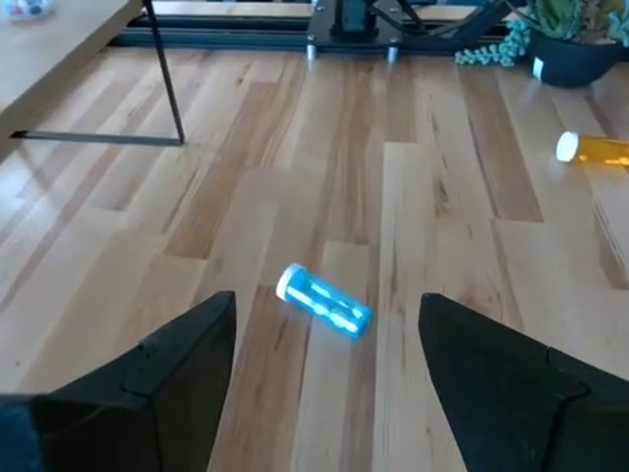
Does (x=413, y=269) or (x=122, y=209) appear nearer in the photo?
(x=413, y=269)

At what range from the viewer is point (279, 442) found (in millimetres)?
238

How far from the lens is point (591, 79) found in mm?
489

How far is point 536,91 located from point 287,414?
466 millimetres

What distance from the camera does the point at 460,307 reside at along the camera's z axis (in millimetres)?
97

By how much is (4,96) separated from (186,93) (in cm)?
31.0

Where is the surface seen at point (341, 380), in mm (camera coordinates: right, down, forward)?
(16, 90, 263)

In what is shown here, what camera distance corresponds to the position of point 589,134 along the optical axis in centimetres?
44.2

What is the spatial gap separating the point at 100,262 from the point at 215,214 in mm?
100

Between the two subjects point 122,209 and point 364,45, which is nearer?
point 122,209

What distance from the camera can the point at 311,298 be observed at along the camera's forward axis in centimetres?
28.6

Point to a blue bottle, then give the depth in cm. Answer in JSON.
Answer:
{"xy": [323, 300], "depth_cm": 28.5}

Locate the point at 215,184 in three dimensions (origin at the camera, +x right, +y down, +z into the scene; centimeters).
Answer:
(-9.3, -4.8, 39.5)

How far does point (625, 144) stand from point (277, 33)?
43.5 cm

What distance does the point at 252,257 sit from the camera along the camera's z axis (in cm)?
33.3

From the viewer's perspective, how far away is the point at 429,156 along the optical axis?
419 mm

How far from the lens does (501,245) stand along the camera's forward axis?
0.34 m

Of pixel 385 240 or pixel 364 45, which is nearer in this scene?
pixel 385 240
